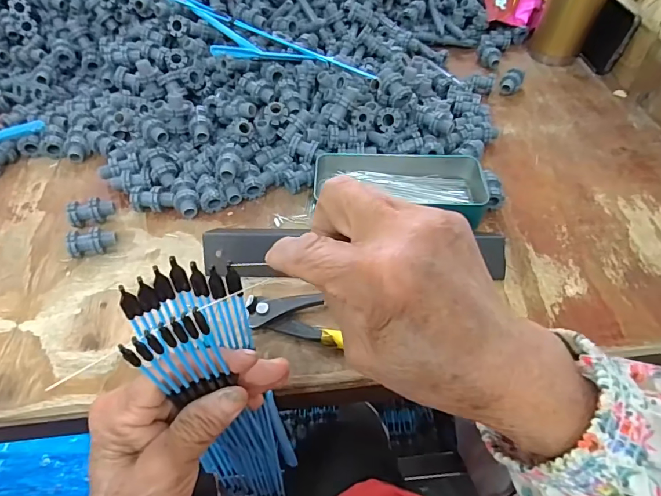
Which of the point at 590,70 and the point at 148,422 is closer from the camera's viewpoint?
the point at 148,422

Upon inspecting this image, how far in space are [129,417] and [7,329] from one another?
0.190m

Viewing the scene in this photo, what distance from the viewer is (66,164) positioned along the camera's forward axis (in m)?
0.447

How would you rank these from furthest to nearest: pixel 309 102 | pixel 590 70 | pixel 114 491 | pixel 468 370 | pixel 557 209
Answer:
pixel 590 70, pixel 309 102, pixel 557 209, pixel 114 491, pixel 468 370

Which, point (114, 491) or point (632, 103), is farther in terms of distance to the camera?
point (632, 103)

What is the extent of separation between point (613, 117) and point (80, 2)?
2.162ft

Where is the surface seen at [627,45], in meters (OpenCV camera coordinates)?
(0.366, -0.250, 0.515)

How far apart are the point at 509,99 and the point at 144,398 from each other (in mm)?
502

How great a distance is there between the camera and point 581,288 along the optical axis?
355 millimetres

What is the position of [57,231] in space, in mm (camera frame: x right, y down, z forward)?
(-252, -15, 393)

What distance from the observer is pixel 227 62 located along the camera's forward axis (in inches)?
17.58

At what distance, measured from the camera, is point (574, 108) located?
50.4 centimetres

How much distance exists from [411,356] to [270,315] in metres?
0.189

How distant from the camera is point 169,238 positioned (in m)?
0.390

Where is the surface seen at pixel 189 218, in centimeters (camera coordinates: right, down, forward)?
(-13.4, -2.8, 40.4)

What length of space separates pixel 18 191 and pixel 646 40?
710mm

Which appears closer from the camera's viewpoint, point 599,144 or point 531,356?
point 531,356

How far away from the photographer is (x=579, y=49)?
0.561 m

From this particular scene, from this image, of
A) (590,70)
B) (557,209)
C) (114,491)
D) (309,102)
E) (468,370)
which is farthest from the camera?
(590,70)

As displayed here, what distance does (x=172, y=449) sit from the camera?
0.219m

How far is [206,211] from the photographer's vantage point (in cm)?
40.2

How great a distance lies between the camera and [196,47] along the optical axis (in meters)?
0.487

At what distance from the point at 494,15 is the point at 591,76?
0.152m
